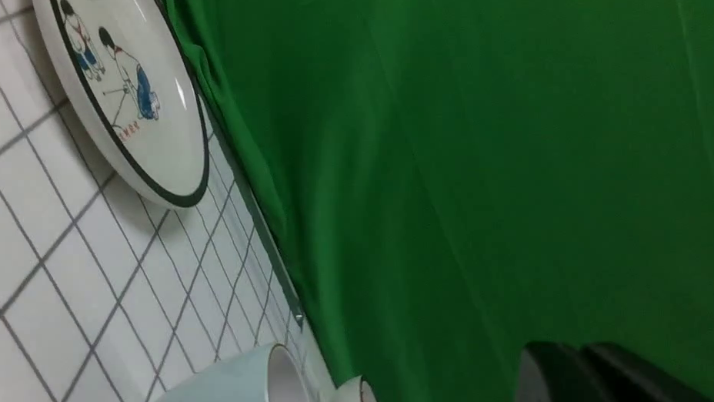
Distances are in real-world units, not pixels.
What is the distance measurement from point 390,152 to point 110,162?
1.109 feet

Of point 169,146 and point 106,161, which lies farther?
point 169,146

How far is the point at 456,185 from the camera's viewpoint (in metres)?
0.663

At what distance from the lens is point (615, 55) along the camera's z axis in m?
0.614

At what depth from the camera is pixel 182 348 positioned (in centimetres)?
40.6

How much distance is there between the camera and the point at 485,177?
2.162ft

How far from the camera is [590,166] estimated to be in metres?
0.654

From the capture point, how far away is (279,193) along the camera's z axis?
0.660 m

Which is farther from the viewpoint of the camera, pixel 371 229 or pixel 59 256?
pixel 371 229

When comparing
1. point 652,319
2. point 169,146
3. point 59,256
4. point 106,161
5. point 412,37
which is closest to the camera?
point 59,256

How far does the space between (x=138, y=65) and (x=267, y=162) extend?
8.04 inches

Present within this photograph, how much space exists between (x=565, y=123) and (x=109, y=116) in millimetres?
407

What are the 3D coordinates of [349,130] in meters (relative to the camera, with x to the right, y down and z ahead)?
(-0.007, -0.065, 0.642)

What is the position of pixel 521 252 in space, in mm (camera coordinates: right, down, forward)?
(160, 51, 691)

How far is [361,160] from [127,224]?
0.305 m

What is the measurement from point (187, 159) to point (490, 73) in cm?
29.0

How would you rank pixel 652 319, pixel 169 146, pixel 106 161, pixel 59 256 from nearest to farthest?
pixel 59 256 < pixel 106 161 < pixel 169 146 < pixel 652 319

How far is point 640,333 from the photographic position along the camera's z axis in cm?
73.0

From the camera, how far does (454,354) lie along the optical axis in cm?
74.6

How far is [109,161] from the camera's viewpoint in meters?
0.354

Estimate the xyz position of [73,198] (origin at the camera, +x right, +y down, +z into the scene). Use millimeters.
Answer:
(-141, -1, 338)

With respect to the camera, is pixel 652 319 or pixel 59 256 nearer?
pixel 59 256

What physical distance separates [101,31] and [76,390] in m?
0.231
